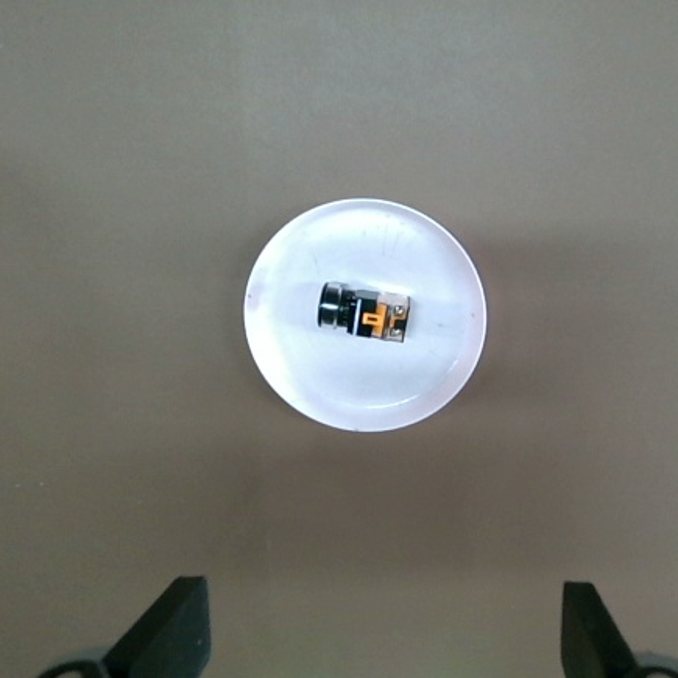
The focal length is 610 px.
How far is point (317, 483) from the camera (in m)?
0.535
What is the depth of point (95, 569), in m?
0.557
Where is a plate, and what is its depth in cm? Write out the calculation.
Pixel: (353, 382)
Edges: (245, 315), (485, 315)
Span in the image = 485 - 245 = 240 px
Actual span ≈ 18.5 cm
Distance = focal length × actual span / span in the image = 610 × 18.5 / 240 = 47.0 cm
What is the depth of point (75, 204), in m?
0.443
